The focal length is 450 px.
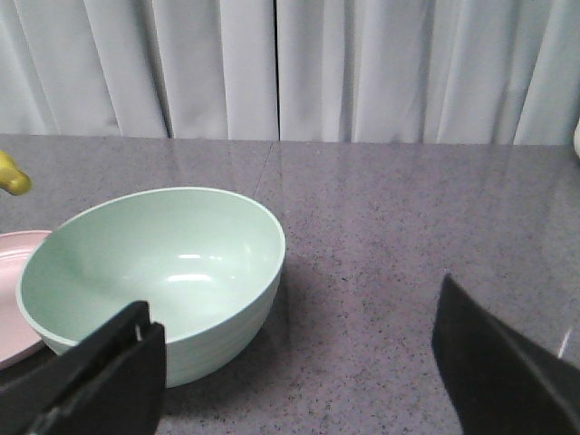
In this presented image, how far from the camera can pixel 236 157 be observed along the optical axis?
0.72 meters

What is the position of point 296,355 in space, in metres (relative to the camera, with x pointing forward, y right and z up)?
(0.378, 0.008, -0.125)

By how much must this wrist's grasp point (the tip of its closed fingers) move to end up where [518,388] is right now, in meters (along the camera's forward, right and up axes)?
(-0.040, 0.036, 0.001)

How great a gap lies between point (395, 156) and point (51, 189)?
51.2 cm

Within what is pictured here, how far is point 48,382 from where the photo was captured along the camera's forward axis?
77 millimetres

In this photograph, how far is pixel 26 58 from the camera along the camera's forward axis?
2.409 feet

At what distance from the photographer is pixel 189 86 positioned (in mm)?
737

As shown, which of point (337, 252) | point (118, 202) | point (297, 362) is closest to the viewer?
point (297, 362)

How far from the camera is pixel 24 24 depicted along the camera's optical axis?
70.0 cm

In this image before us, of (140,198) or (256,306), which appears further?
(140,198)

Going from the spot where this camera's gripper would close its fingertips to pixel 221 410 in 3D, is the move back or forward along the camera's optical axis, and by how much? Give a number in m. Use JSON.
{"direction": "forward", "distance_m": 0.221}

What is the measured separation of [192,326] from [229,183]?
0.922 ft

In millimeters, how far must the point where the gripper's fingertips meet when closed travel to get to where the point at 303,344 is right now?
286

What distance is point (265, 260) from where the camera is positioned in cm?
39.2

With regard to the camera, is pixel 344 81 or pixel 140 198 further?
pixel 344 81

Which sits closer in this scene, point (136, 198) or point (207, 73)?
point (136, 198)

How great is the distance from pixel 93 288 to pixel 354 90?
1.625 feet

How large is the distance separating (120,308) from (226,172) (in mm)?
311

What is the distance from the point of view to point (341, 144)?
75.3 cm

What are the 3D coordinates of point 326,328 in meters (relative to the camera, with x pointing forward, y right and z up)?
(0.403, 0.036, -0.109)

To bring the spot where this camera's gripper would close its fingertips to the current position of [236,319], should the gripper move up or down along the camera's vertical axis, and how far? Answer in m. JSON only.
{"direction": "down", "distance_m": 0.040}

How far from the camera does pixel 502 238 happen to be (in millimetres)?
514

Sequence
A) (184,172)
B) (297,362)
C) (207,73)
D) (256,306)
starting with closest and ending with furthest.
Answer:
(256,306)
(297,362)
(184,172)
(207,73)

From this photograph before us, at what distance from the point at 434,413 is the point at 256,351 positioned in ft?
0.48

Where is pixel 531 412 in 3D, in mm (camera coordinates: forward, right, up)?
(72, 39, -33)

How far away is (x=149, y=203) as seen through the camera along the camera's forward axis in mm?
428

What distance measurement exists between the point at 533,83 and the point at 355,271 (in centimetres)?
44.4
